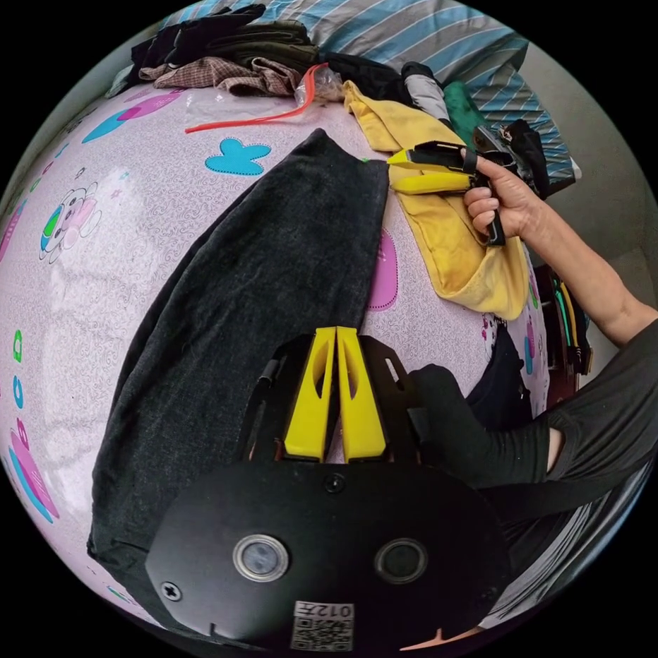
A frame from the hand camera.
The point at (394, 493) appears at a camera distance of 42 mm.
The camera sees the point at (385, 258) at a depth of 270 mm.
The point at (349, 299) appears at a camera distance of 239 mm.
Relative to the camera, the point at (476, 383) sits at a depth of 343 mm.
